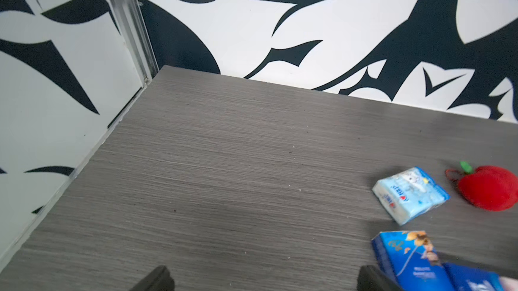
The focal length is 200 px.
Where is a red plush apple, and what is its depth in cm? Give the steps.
Position in the image: (491, 187)
Edges: (488, 209), (495, 166)
Apparent span = √((495 - 488)² + (209 - 166)²) = 44 px
Actual span ≈ 5.8 cm
Distance from the camera = focal length · actual span / apparent span = 200 · 5.8 / 44 = 26.4 cm
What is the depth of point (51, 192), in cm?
29.3
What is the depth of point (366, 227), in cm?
24.2
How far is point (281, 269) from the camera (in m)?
0.205
